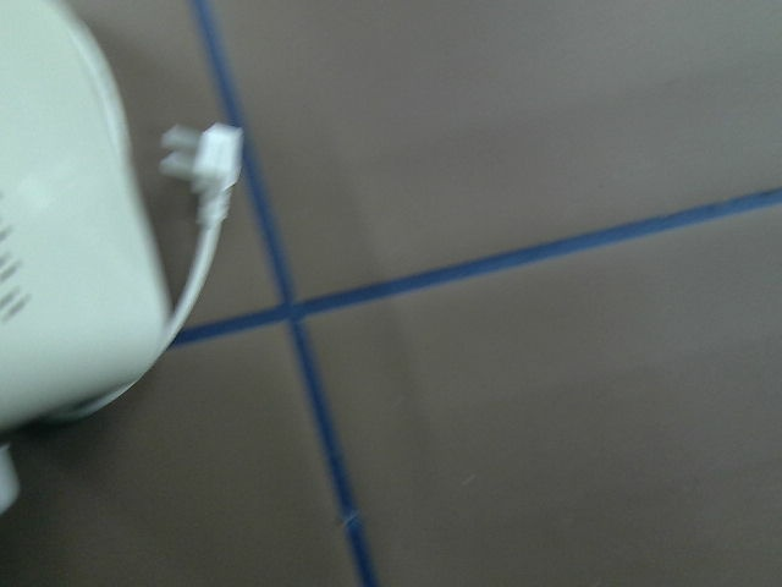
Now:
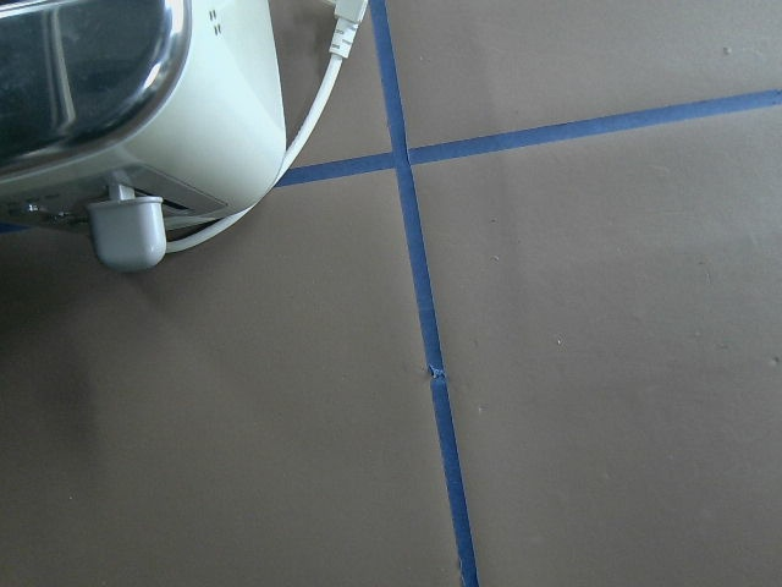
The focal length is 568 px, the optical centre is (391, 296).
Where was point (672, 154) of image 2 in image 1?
[563, 287]
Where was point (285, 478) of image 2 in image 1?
out of view
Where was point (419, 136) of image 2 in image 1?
[307, 289]
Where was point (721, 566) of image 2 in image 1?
out of view
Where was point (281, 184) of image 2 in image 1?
[173, 346]
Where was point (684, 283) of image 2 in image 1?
[585, 415]
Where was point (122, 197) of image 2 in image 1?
out of view
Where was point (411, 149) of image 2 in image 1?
[301, 302]
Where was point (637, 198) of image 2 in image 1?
[530, 334]
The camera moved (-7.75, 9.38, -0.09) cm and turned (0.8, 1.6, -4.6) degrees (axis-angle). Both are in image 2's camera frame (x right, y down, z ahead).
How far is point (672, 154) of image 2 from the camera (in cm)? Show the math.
In image 1: (563, 287)
Lens distortion: small
With the camera's turn undone = (563, 287) rotated by (-0.8, -1.6, 4.6) degrees = (546, 308)
Shift in y = 308 - 154 = 154 px
Pixels from centre = 308 - 296 = 12 px
Depth = (focal length * move down - pixels from centre * move ahead) / shift = (568 * 9.38 - 12 * (-0.09)) / 154 = (5327.84 - (-1.08)) / 154 = 5328.92 / 154 = 34.6 cm
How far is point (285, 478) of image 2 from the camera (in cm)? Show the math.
In image 1: out of view, so can't triangulate
Depth: about 35.0 cm
